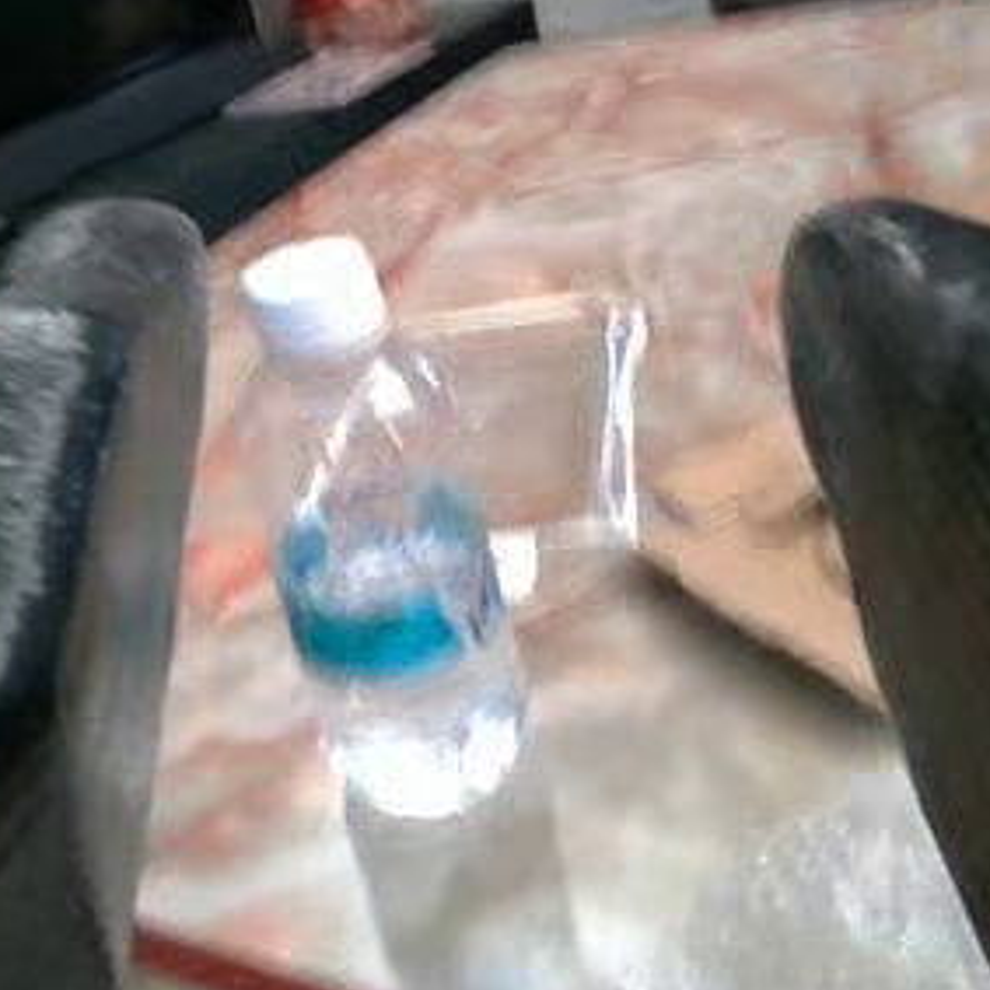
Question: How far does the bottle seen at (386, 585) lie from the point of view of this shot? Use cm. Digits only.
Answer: 30.1

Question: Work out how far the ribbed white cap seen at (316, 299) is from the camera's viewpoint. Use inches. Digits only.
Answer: 11.3

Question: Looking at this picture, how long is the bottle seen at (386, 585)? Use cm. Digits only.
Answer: 13.5

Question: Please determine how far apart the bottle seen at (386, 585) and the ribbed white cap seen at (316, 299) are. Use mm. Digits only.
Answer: 64

